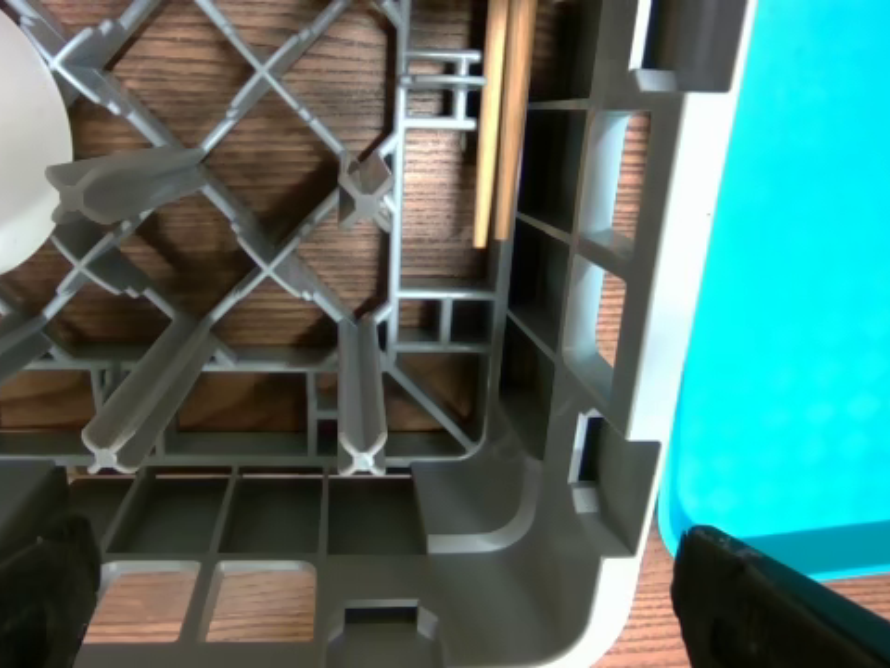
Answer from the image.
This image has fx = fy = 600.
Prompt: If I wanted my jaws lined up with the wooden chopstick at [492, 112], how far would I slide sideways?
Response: right 2.9cm

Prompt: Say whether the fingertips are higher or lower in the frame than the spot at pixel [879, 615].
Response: higher

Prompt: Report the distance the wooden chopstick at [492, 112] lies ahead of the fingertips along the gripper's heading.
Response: 10.8cm

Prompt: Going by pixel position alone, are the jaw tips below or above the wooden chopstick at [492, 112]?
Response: below

